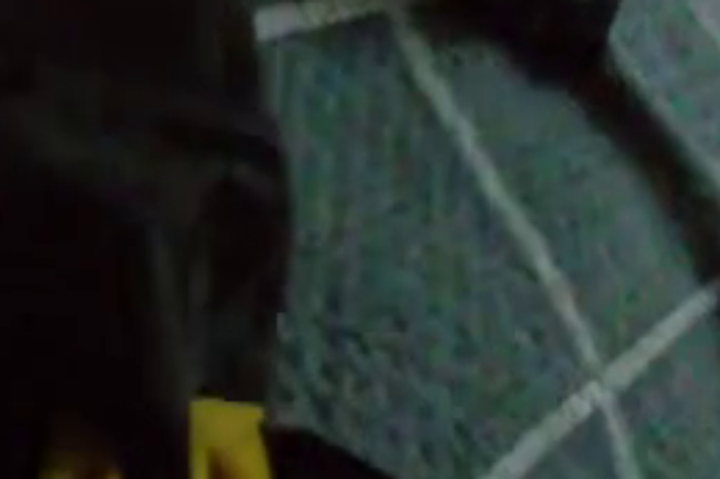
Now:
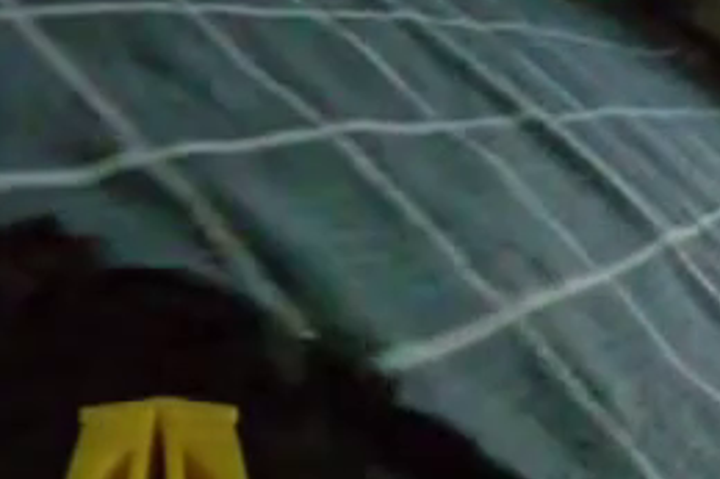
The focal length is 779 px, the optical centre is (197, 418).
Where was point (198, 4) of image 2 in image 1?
out of view
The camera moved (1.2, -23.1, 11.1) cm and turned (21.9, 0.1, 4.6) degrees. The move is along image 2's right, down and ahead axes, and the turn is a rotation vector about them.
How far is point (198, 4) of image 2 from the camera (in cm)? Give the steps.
Match in image 1: out of view, so can't triangulate
Estimated depth ≈ 61.9 cm
